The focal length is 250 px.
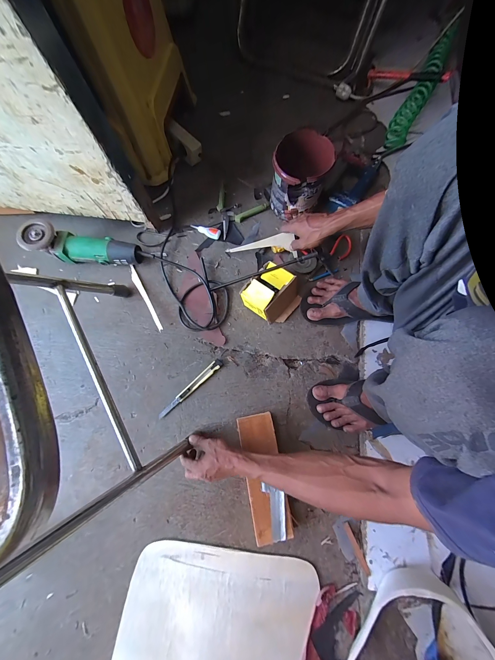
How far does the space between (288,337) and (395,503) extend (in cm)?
38.4

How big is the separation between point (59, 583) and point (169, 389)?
0.423 m

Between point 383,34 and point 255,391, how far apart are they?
1.262m

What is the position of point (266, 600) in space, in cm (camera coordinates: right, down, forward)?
(3.7, 52.4, 47.9)

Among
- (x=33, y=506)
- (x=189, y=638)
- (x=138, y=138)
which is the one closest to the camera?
(x=33, y=506)

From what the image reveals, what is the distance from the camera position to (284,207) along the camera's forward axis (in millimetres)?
650

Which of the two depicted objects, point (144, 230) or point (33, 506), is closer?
point (33, 506)

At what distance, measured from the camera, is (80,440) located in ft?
1.829

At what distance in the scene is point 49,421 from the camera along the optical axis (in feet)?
0.645

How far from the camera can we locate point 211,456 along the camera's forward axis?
46.0 cm

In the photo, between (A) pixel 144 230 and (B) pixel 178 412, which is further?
(A) pixel 144 230

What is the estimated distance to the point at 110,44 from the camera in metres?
0.495

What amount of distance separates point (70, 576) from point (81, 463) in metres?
0.204

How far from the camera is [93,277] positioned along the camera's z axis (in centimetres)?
64.8

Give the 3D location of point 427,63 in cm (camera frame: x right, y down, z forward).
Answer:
(59.3, -87.9, 81.6)

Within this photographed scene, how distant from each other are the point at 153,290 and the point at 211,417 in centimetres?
35.1

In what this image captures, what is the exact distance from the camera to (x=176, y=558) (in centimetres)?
49.7

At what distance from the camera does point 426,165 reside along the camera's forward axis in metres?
0.231

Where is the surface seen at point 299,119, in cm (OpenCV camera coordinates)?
(17.2, -69.4, 81.6)

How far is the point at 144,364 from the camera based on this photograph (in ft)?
1.950

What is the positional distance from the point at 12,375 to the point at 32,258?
63.6 centimetres

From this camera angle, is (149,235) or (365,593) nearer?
(365,593)

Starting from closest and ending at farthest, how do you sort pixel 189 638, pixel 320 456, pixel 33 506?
pixel 33 506 → pixel 320 456 → pixel 189 638
